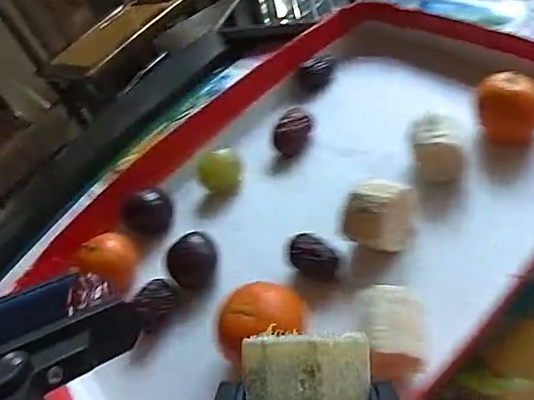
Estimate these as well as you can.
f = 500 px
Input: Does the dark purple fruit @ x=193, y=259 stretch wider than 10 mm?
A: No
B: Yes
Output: B: Yes
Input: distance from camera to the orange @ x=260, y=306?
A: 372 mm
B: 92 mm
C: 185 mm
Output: C: 185 mm
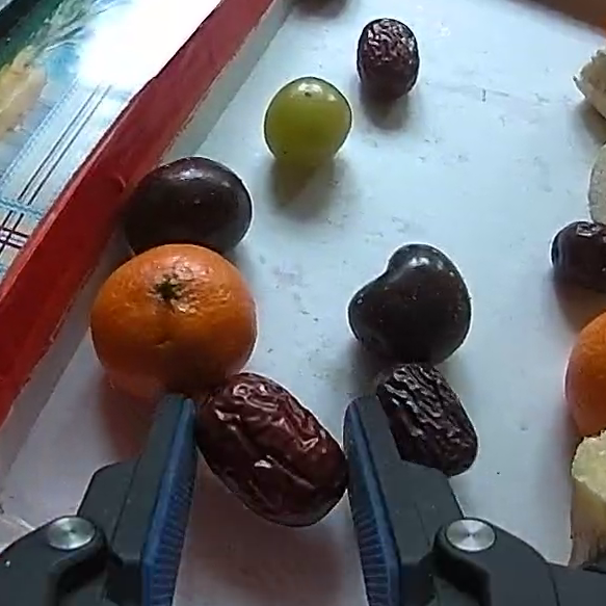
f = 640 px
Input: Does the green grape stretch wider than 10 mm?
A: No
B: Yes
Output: B: Yes
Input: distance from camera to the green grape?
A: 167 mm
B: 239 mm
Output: A: 167 mm
